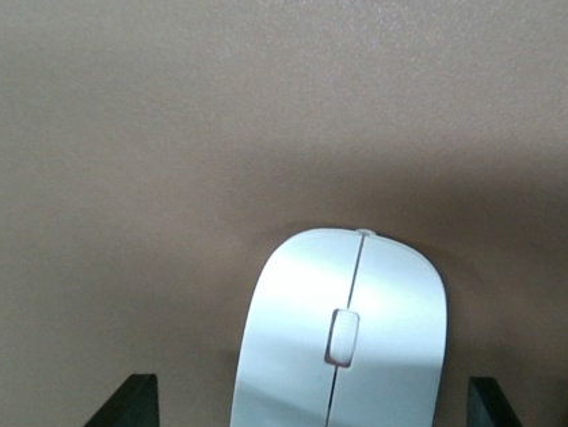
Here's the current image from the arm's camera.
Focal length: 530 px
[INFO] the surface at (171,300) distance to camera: 7.2 inches
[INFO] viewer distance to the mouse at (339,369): 5.9 inches
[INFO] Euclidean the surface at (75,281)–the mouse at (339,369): 3.9 inches
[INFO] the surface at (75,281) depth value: 7.6 inches
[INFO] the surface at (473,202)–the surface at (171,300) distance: 4.1 inches
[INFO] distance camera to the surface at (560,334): 5.8 inches
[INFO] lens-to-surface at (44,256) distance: 7.6 inches
